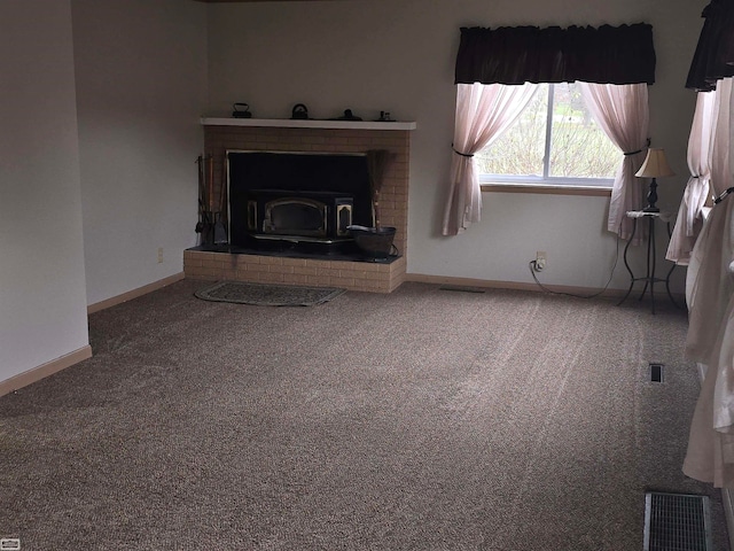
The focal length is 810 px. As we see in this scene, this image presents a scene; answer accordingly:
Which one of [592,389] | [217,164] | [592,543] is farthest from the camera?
[217,164]

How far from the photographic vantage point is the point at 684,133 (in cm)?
593

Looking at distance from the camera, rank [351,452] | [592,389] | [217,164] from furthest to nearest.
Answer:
[217,164] → [592,389] → [351,452]

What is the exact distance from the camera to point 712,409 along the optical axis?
234 centimetres

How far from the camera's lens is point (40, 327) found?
417 cm

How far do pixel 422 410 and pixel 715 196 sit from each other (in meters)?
1.78

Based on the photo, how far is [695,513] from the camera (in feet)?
9.39

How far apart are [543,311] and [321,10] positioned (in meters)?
3.02

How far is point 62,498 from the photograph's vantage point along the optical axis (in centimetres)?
288

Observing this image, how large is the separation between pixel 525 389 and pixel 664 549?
1551mm

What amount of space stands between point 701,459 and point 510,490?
0.78 metres

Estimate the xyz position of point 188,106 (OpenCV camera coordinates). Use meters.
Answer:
(-1.47, -1.40, 6.73)

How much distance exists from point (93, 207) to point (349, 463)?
3.22 meters

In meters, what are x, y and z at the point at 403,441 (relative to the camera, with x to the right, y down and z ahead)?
(0.15, 0.70, 3.45)

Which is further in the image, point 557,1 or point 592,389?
point 557,1

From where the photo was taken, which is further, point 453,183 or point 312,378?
point 453,183

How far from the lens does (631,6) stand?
5891mm

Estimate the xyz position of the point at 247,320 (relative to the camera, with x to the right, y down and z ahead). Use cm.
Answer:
(-80, 30, 541)

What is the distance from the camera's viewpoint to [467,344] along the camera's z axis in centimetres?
495

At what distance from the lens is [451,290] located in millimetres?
6480

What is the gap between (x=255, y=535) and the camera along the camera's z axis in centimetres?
265

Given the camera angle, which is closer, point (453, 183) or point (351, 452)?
point (351, 452)

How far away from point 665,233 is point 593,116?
3.41 feet
